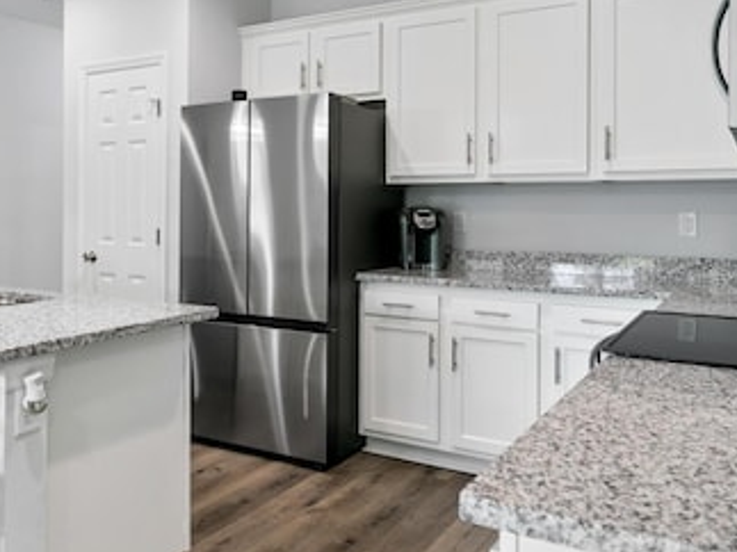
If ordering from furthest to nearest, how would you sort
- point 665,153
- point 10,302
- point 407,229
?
point 407,229 > point 665,153 > point 10,302

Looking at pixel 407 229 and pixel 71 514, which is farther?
pixel 407 229

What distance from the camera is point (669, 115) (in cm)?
327

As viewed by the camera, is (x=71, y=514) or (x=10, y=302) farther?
(x=10, y=302)

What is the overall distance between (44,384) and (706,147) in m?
2.80

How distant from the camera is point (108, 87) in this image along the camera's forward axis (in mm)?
4179

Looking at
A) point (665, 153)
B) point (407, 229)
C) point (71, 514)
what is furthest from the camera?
point (407, 229)

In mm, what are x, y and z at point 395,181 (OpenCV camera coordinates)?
(138, -514, 3886)

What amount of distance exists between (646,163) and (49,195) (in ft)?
15.3

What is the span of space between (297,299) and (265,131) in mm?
859

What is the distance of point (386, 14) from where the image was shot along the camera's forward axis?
3.77 meters

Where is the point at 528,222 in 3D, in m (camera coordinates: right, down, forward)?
(0.82, -0.29, 3.89)

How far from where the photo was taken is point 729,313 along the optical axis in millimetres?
2553

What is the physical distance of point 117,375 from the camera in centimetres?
207

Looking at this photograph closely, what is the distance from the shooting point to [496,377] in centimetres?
342

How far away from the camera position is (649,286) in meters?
3.56

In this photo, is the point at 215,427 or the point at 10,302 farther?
the point at 215,427

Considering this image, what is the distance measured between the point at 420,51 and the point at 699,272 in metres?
1.70

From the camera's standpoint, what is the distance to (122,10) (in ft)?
13.4

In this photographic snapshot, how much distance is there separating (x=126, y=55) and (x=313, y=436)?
2.44m

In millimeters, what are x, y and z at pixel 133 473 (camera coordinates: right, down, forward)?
(-711, 591, 2152)

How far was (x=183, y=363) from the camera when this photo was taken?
2338mm

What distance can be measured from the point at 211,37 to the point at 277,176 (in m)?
1.09
